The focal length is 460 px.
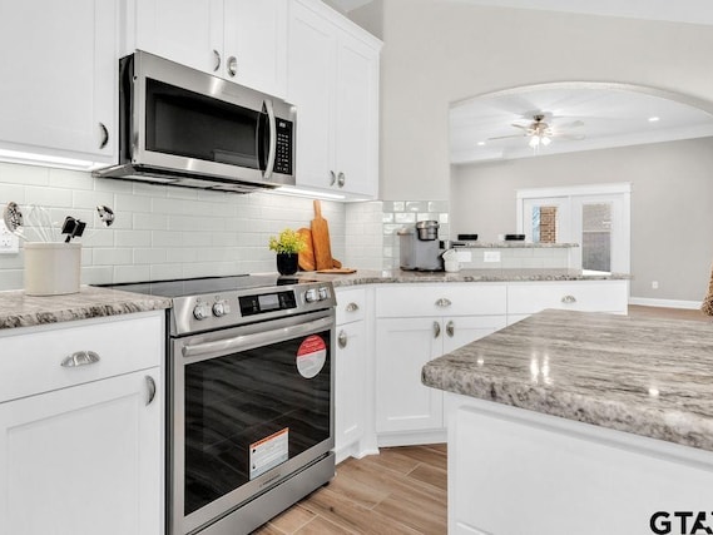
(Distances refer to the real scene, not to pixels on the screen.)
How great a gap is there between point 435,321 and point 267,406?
1.08 m

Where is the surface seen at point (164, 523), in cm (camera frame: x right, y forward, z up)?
(-61, 149, -82)

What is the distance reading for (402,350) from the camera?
247 cm

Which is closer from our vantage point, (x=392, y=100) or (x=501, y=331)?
(x=501, y=331)

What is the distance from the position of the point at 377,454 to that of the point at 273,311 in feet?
3.78

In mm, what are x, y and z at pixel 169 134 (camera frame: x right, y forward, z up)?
(-715, 1785, 509)

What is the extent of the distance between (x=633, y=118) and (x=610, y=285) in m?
5.00

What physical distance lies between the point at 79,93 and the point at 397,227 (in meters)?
1.97

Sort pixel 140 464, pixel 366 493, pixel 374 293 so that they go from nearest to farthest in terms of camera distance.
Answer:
pixel 140 464, pixel 366 493, pixel 374 293

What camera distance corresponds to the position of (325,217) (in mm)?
3022

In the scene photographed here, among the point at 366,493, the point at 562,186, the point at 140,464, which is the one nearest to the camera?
the point at 140,464

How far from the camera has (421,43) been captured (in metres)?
3.10

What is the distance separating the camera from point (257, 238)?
258 centimetres

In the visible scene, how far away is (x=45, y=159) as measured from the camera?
1.68 metres

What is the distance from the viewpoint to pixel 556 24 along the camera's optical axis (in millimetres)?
3205

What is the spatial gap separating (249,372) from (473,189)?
26.7 ft

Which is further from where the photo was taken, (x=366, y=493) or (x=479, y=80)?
(x=479, y=80)

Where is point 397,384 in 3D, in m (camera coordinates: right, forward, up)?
(0.23, 2.47, -0.63)

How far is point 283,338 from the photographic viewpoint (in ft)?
5.98

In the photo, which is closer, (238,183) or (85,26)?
(85,26)

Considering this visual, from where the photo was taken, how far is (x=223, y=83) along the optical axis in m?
1.95

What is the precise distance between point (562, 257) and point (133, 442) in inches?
115

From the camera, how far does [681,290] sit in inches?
277
